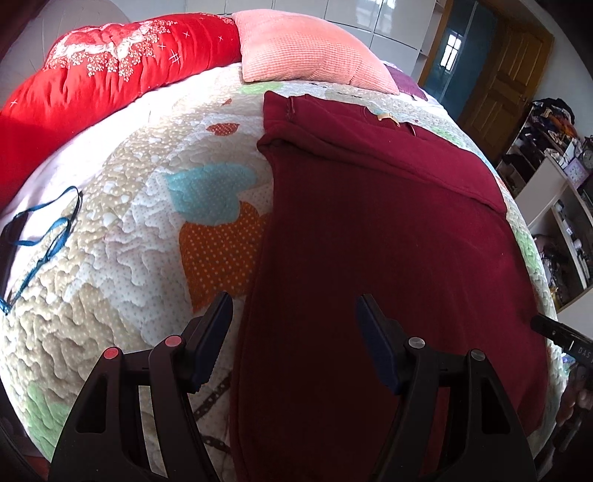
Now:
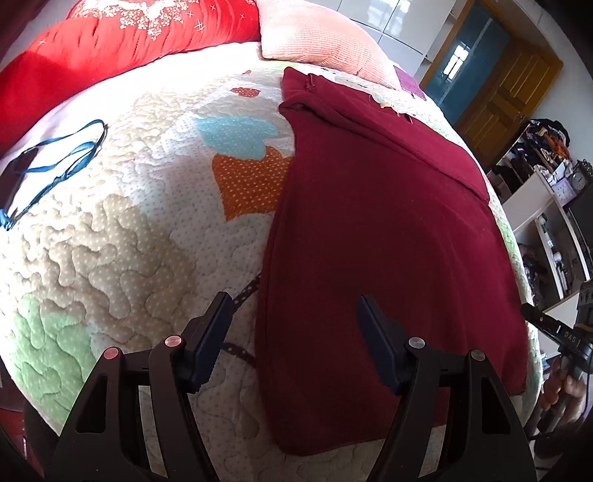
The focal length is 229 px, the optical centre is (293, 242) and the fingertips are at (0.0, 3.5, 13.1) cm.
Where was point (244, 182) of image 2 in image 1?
[212, 259]
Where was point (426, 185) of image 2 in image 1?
[433, 213]
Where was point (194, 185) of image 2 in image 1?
[160, 270]
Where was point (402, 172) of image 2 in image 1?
[405, 206]
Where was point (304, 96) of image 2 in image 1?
[281, 129]
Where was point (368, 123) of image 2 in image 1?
[362, 148]
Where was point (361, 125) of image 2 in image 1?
[353, 152]
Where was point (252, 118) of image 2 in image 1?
[227, 164]
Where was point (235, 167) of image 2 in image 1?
[204, 238]
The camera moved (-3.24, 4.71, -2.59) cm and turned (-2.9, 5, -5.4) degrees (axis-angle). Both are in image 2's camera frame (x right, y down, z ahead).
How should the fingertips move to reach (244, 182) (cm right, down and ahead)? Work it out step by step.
Match in image 1: (212, 259)
Lens distortion: small
Corrected for the turn = (212, 259) rotated by (2.9, -5, 5.4) degrees = (188, 239)
Shift in y = 239 - 182 = 57 px
Pixels from centre = 239 - 242 = -3 px
Depth = (focal length * move down - pixels from centre * move ahead) / shift = (229 * 4.71 - (-3) * (-2.59)) / 57 = (1078.59 - 7.77) / 57 = 1070.82 / 57 = 18.8 cm
Right of the camera ≈ -4.2 cm
Down from the camera ≈ -5.2 cm
Offset = (right, down, depth) - fingertips = (-4.2, -5.2, 18.8) - (0.0, 3.5, 13.1) = (-4.2, -8.7, 5.7) cm
Between the fingers? no
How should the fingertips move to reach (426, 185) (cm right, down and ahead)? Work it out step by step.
Match in image 1: (433, 213)
Lens distortion: too large to triangulate
Depth ≈ 25.1 cm
Right of the camera ≈ 17.1 cm
Down from the camera ≈ -7.3 cm
Offset = (right, down, depth) - fingertips = (17.1, -7.3, 25.1) - (0.0, 3.5, 13.1) = (17.1, -10.8, 12.0) cm
Between the fingers? no
